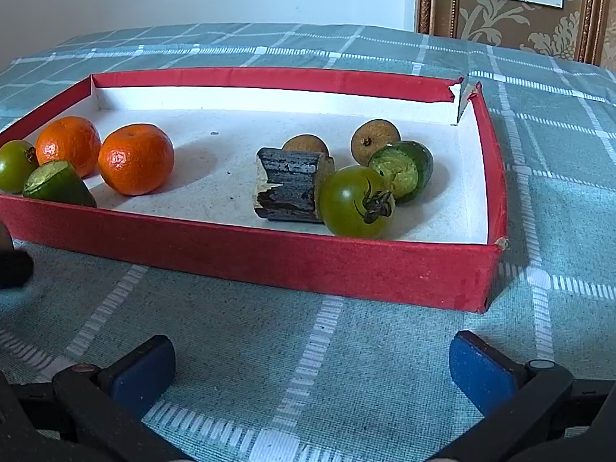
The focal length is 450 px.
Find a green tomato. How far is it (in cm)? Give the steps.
Pixel: (355, 201)
Endpoints: (318, 201), (393, 201)
Span in pixels = 393 − 318 = 75 px
Real span ≈ 3.3 cm
Distance = focal length × real span ÷ span in pixels = 450 × 3.3 ÷ 75 = 19.8 cm
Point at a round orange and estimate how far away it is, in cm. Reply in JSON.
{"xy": [137, 155], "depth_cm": 22.3}
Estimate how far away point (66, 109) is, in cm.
31.7
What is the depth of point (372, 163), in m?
0.219
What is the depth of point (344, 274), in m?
0.168
